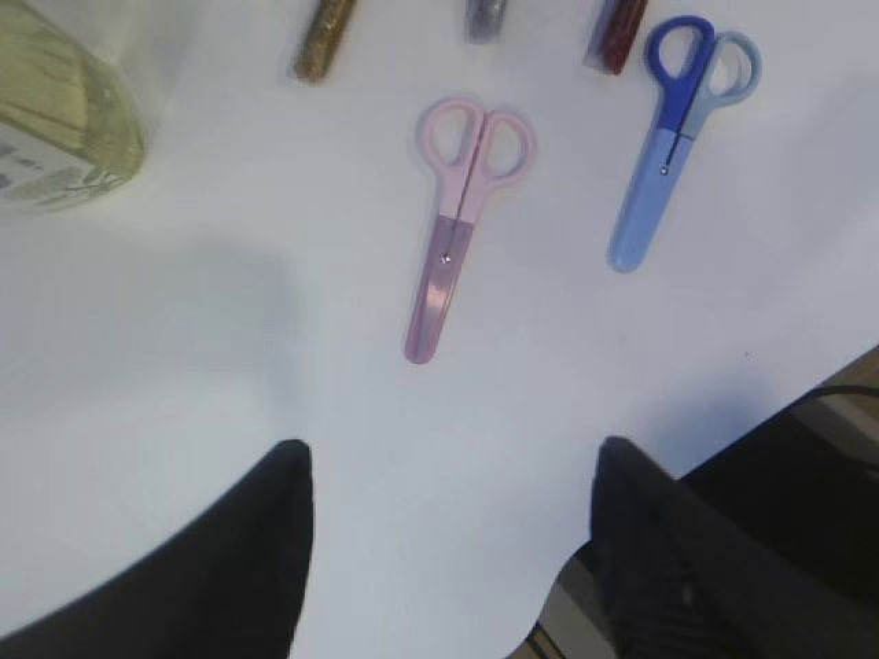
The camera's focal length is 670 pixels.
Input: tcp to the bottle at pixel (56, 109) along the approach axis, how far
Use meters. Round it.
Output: 0.12 meters
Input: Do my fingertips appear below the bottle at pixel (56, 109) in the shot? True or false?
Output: true
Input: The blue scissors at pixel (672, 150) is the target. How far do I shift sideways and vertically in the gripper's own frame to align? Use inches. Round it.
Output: right by 4 inches and up by 1 inch
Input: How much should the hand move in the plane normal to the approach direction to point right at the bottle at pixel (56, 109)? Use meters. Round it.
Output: left by 0.12 meters and up by 0.05 meters
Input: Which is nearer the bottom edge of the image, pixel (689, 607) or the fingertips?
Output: pixel (689, 607)
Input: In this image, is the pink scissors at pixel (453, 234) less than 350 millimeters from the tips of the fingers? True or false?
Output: true
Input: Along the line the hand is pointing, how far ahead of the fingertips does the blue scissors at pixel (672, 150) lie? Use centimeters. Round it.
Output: 22 centimeters
